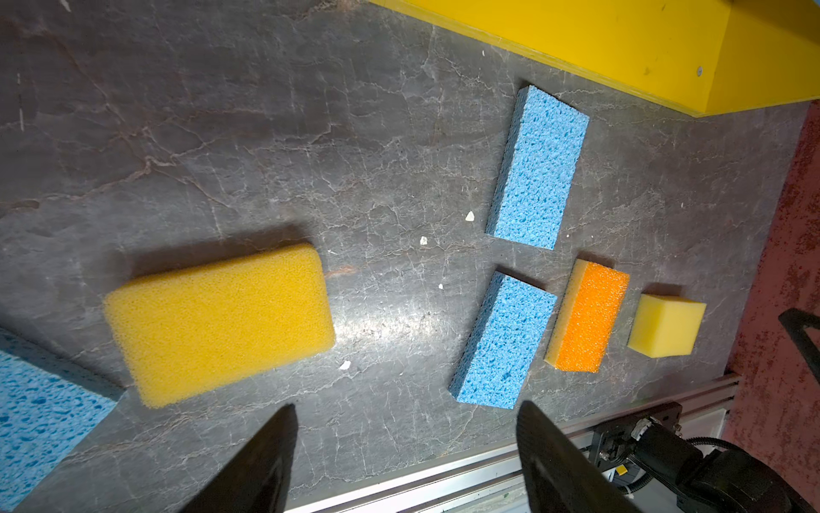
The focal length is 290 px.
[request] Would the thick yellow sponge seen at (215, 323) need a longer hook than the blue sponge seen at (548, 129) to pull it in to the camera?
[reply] no
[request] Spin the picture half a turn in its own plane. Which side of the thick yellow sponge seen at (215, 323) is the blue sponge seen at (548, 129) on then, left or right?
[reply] left
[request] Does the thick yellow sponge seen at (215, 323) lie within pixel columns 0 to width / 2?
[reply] yes
